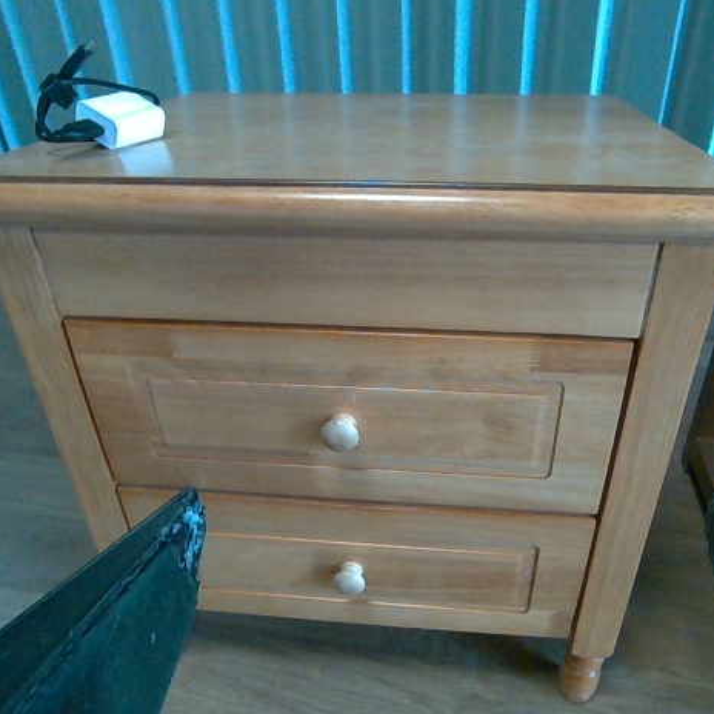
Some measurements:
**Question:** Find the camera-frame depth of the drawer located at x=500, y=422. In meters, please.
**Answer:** The camera is 0.407 m from the drawer located at x=500, y=422.

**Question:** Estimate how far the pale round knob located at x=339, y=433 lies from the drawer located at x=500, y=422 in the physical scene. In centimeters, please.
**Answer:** Roughly 10.7 cm in a straight line.

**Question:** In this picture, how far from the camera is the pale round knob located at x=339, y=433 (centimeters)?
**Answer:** Depth: 40.2 cm.

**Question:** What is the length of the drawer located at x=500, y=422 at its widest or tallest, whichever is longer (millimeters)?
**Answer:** About 361 mm, I think.

